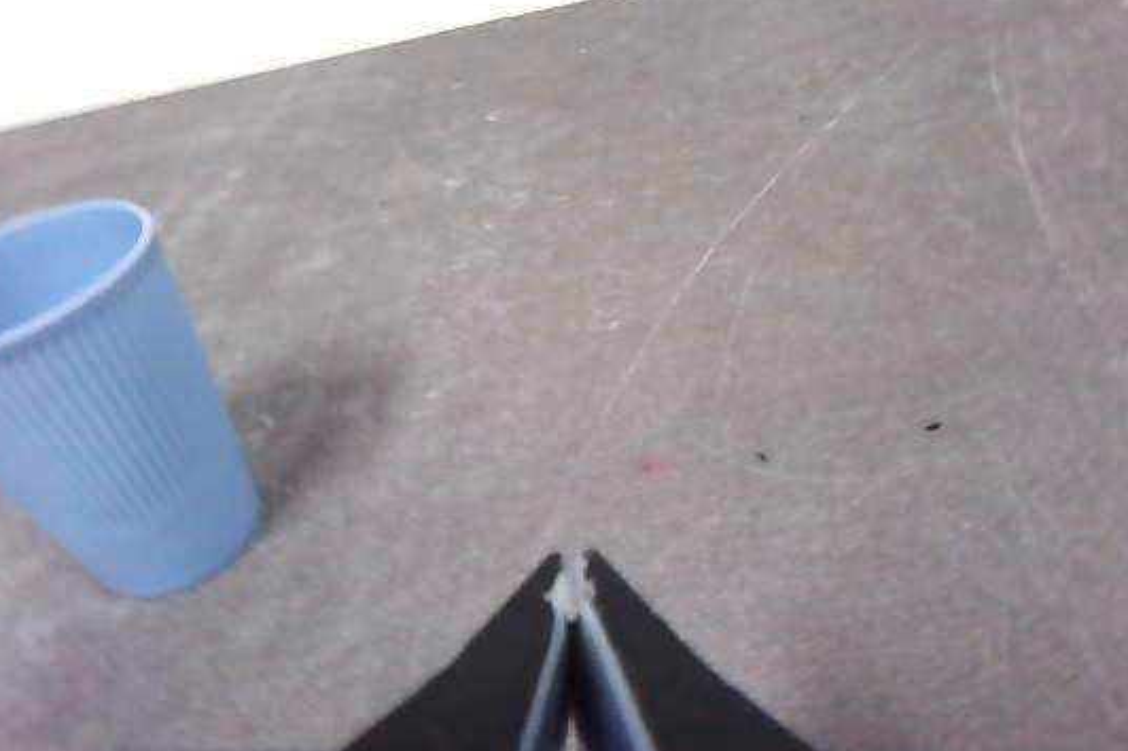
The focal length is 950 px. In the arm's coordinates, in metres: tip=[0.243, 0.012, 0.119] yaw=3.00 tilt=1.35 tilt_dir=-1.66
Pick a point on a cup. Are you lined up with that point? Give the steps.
Cup: at (81, 397)
Spot straight below the gripper: below the image
Error right in the image: about -0.140 m
Error up in the image: about 0.115 m
Image right, in the arm's axes = (cos(yaw), sin(yaw)) = (cos(3.00), sin(3.00)) = (-0.990, 0.141)
Image up, in the arm's axes = (-sin(yaw), cos(yaw)) = (-0.141, -0.990)
Move = error right * image right + error up * image up = -0.140 * (-0.990, 0.141) + 0.115 * (-0.141, -0.990) = (0.122, -0.134) m
Goal = tip + move = (0.243, 0.012) + (0.122, -0.134) = (0.365, -0.122) m
Length of the move = sqrt(0.122^2 + (-0.134)^2) = 0.181 m
Lined up (within 0.02 m)? 0.181 >= 0.02, so no
